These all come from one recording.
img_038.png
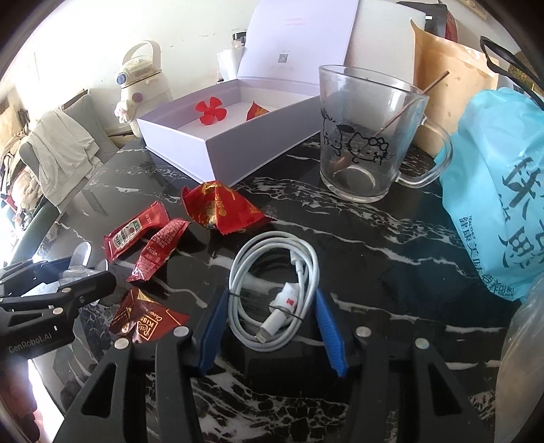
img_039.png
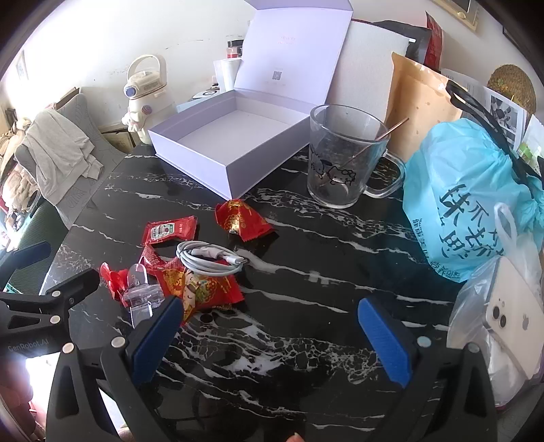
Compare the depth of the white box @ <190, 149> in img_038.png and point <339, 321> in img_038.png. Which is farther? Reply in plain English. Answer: Of the two, the white box @ <190, 149> in img_038.png and point <339, 321> in img_038.png, the farther is the white box @ <190, 149> in img_038.png.
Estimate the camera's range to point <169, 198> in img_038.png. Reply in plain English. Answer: From the lens, point <169, 198> in img_038.png is about 20.0 centimeters away.
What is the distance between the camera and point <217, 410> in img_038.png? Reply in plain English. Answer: The distance between the lens and point <217, 410> in img_038.png is 8.8 centimeters.
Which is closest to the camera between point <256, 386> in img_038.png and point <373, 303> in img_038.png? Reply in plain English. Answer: Of the two, point <256, 386> in img_038.png and point <373, 303> in img_038.png, the one nearest the camera is point <256, 386> in img_038.png.
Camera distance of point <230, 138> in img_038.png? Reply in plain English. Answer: From the lens, point <230, 138> in img_038.png is about 16.7 centimeters away.
